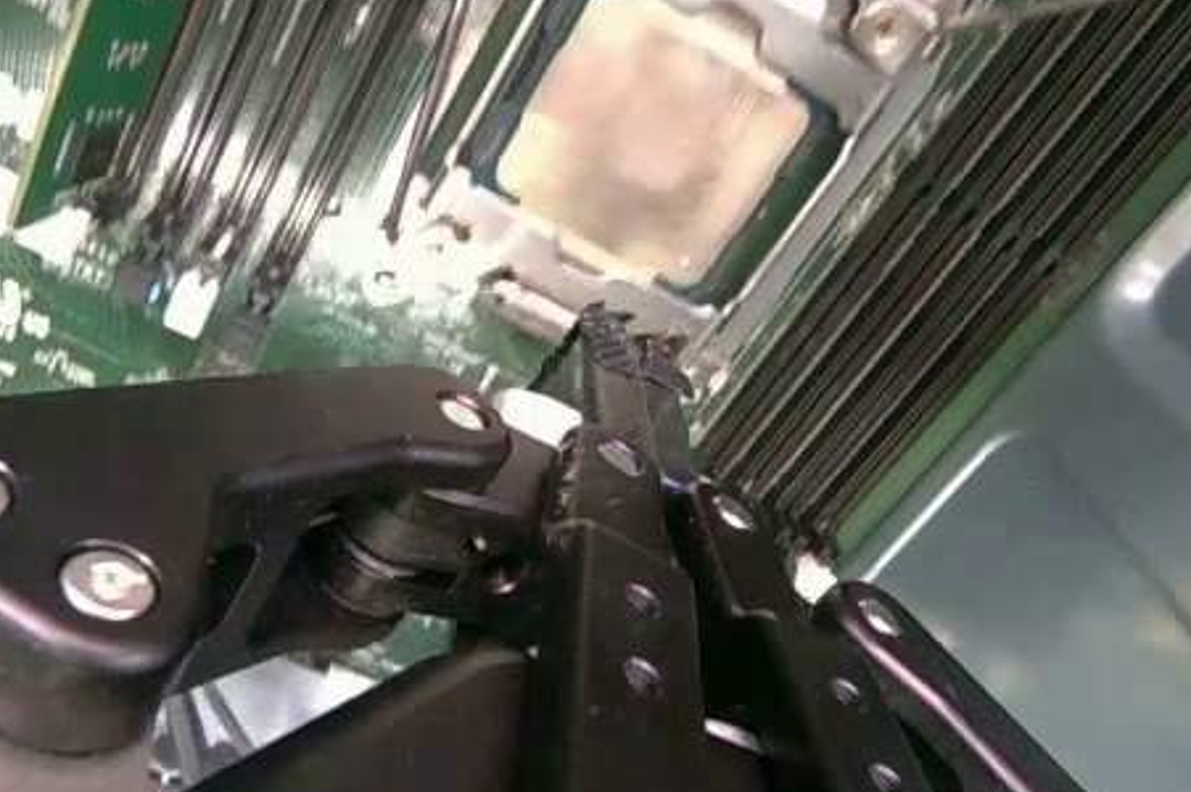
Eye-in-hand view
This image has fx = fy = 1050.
Does the chip at (656,135) surpass 2 centimeters in width? Write 1 for yes and 0 for no.
Answer: 1
Tell me the distance from the viewpoint to the chip at (656,135). (Unit: cm)
Answer: Roughly 17.7 centimeters
